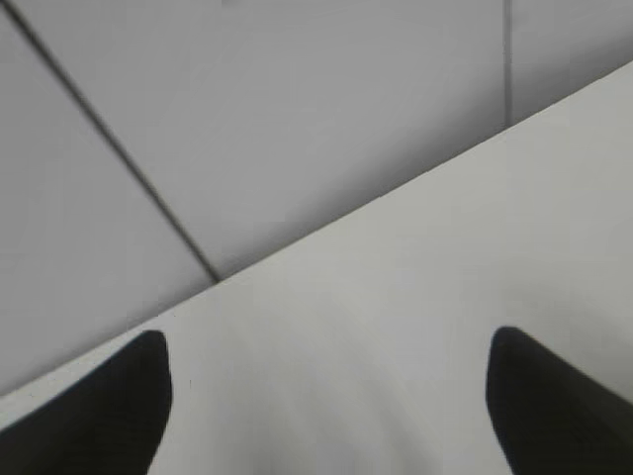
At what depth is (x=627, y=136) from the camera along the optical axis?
1.517ft

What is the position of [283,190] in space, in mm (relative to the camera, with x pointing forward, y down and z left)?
(450, -29, 31)

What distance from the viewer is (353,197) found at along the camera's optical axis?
507mm

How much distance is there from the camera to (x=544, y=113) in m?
0.51

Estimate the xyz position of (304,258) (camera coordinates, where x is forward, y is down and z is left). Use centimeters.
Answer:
(45.9, 3.5, 1.2)

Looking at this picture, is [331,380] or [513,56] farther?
[513,56]

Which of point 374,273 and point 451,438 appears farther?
point 374,273

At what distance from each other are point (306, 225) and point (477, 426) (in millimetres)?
249

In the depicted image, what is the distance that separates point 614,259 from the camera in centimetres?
37.6

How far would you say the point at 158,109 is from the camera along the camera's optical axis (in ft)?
1.14

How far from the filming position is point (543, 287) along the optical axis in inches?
14.77

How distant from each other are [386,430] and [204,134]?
0.829 feet

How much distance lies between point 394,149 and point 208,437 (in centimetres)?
30.9

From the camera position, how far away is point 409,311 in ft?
1.28

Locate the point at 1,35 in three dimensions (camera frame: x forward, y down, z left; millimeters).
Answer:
(280, -106, 180)

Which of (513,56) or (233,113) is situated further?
(513,56)

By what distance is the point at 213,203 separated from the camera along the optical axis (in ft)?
1.38

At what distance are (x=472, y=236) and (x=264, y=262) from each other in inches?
7.59

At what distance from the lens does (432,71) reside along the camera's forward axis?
0.46 meters

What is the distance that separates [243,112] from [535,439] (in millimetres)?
334

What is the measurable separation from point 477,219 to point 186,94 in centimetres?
26.8
